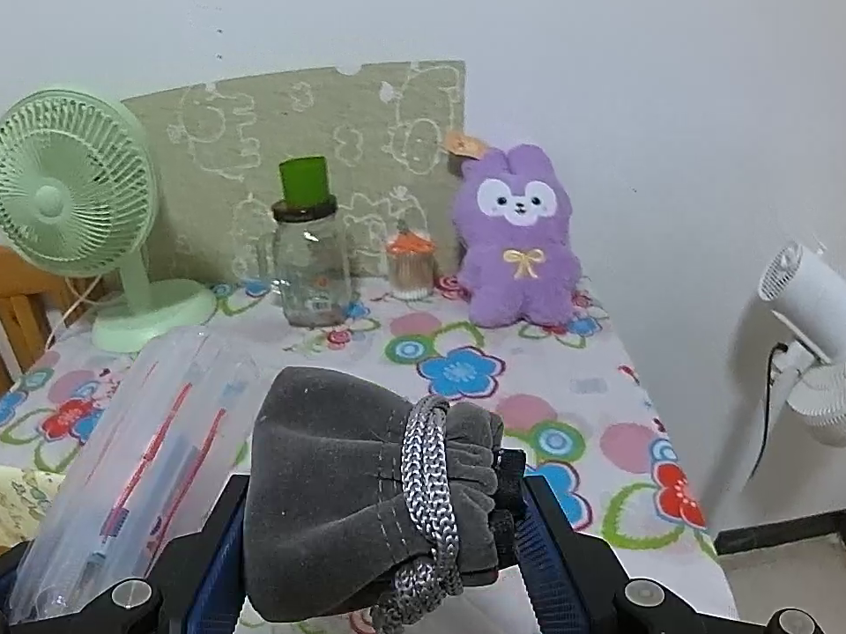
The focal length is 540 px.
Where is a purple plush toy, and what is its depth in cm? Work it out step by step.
Location: (511, 213)
Edges: (464, 243), (568, 232)
Span in pixels = sqrt((568 - 464)^2 + (243 - 232)^2) = 105 px
Real span ≈ 12.0 cm
Distance = focal length * real span / span in pixels = 540 * 12.0 / 105 = 61.7 cm
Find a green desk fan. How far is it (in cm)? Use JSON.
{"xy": [70, 177], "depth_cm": 45.2}
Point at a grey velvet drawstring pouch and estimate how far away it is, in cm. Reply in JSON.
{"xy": [330, 527], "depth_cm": 9.8}
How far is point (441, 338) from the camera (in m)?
0.582
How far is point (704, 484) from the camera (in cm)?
91.2
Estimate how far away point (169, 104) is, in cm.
63.0
